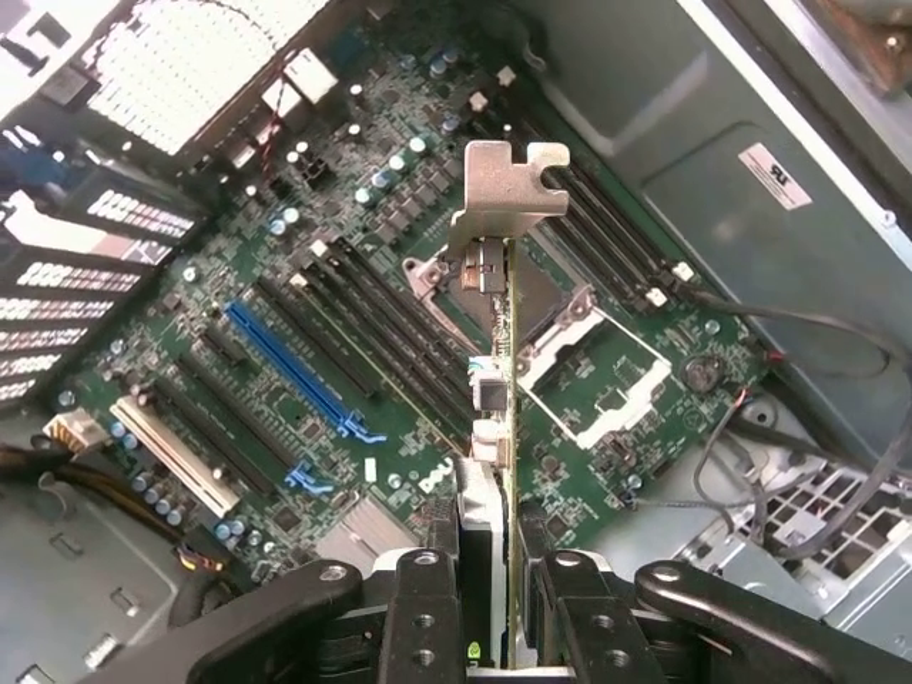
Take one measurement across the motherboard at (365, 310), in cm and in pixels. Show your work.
Real size ≈ 28.8 cm
Endpoints: (233, 189), (602, 527)
Apparent size = √((602 − 233)² + (527 − 189)²) = 500 px
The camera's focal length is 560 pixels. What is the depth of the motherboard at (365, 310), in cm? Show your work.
Distance from the camera = focal length × real size / apparent size = 560 × 28.8 / 500 = 32.3 cm
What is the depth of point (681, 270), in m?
0.31
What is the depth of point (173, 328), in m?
0.32
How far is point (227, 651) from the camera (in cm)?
7.7
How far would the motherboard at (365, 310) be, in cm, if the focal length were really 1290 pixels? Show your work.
Distance from the camera = focal length × real size / apparent size = 1290 × 28.8 / 500 = 74.3 cm
